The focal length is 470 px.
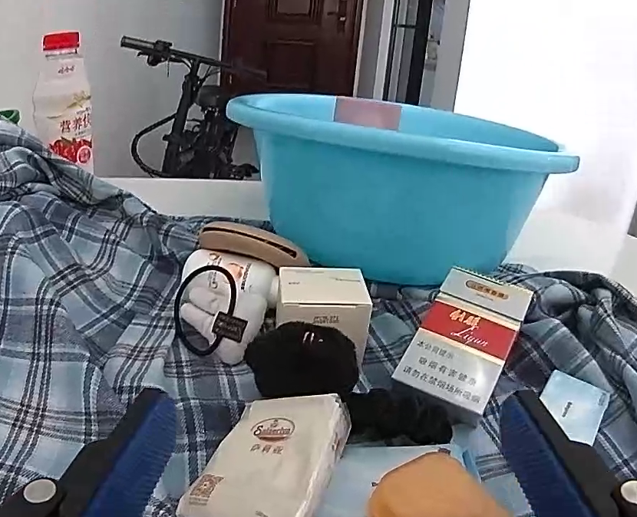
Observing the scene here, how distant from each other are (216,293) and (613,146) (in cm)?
188.6

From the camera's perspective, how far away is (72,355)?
217mm

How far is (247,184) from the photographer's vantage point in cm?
56.9

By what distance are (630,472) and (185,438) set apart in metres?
0.25

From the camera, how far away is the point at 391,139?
254 millimetres

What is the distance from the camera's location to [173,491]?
192 mm

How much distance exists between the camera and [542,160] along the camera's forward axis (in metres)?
0.27

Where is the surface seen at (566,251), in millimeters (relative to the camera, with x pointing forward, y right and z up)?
(473, 275, 8)

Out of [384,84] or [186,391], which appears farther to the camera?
[384,84]

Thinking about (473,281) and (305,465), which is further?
(473,281)

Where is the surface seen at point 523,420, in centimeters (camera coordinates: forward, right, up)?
(9.4, 4.6, -3.6)

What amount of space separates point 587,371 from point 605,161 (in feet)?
5.80

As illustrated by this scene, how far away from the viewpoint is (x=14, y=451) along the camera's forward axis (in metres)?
0.18

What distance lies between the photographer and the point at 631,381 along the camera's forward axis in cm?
23.9

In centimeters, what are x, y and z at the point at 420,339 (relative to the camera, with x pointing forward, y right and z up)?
(26.2, 5.8, -4.6)

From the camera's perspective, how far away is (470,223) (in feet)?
1.00

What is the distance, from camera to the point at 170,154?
1388 millimetres

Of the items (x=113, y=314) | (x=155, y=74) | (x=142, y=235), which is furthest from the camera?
(x=155, y=74)

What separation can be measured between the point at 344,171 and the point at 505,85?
1.49 meters

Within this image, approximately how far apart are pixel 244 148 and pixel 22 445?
333.6 cm

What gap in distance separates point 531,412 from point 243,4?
13.981 feet

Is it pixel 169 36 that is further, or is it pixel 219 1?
pixel 219 1

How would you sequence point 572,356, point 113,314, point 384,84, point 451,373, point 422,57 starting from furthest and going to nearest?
point 384,84 > point 422,57 > point 113,314 > point 572,356 > point 451,373
